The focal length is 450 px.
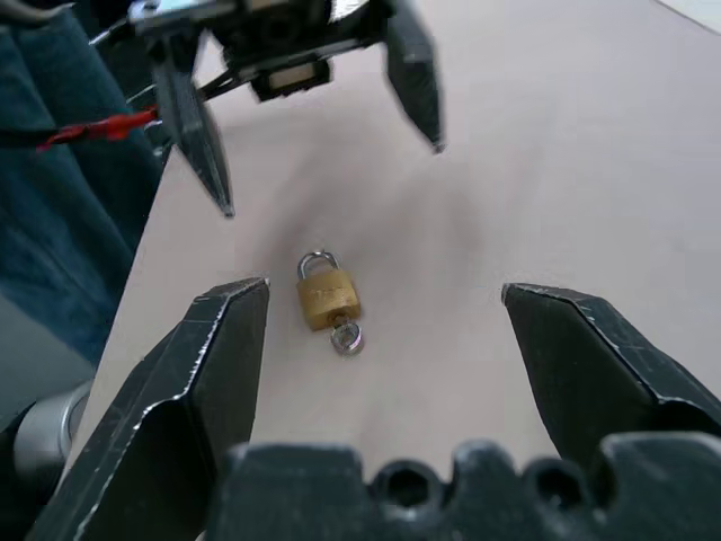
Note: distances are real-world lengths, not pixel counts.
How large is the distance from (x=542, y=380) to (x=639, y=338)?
0.024 m

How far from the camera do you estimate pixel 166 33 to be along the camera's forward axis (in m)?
0.154

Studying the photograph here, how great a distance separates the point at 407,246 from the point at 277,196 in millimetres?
94

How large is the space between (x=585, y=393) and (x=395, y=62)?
5.63 inches

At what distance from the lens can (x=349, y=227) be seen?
244 millimetres

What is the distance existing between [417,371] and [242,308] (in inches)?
4.36

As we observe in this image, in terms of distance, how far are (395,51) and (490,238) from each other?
0.099 meters

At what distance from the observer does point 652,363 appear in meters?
0.063

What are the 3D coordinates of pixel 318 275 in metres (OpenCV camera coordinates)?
(-0.017, 0.003, 0.211)

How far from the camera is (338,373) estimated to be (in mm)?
183

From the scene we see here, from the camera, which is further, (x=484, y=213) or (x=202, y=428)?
(x=484, y=213)

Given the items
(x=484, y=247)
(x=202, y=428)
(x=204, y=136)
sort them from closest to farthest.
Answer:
(x=202, y=428)
(x=204, y=136)
(x=484, y=247)

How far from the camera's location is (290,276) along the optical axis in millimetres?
227

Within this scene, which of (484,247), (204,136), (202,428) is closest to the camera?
(202,428)

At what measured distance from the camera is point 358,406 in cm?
17.0

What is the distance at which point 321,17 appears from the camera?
0.577 feet

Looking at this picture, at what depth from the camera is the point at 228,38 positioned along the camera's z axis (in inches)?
6.70

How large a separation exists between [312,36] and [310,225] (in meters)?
0.100

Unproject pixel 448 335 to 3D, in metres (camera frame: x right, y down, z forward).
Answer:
(0.039, 0.027, 0.186)

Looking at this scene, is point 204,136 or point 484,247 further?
point 484,247

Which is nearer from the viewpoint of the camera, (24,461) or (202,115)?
(202,115)

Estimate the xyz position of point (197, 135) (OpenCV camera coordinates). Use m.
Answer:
(-0.053, -0.045, 0.149)

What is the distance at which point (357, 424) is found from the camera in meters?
0.165
